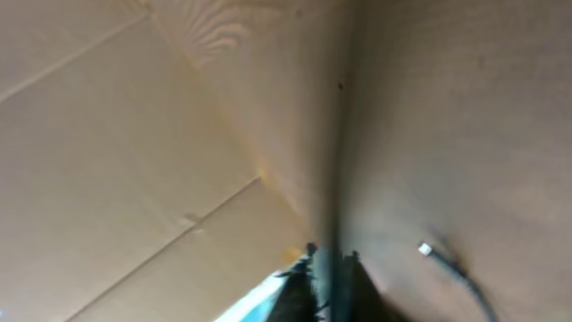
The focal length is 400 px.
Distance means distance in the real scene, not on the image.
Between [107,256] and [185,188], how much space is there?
0.194 meters

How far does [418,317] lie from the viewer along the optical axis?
426 mm

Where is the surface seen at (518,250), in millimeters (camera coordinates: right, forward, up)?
(99, 161, -38)

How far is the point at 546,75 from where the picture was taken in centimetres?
9.8

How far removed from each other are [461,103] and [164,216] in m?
0.733

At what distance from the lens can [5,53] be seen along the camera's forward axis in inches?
26.67

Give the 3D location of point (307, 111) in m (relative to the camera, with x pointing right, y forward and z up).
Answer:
(0.018, 0.307, 0.038)

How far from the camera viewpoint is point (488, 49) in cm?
11.0

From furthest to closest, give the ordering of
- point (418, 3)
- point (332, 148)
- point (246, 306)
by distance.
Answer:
point (246, 306)
point (332, 148)
point (418, 3)

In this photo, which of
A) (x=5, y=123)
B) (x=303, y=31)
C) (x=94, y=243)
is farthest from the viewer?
(x=94, y=243)

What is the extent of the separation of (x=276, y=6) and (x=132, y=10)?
570 mm

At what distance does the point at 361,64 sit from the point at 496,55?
0.261ft

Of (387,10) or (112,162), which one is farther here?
(112,162)

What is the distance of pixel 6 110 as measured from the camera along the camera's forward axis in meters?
0.695

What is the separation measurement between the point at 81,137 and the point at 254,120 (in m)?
0.355

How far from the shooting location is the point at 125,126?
741 millimetres

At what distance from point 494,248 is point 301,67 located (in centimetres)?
15.5

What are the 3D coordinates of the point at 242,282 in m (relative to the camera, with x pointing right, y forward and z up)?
(-0.093, 0.866, -0.261)

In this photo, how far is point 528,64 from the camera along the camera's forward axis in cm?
10.0

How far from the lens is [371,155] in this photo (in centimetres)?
24.5

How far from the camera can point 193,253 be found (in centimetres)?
82.6

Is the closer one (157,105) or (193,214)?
(157,105)

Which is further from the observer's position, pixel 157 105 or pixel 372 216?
pixel 157 105
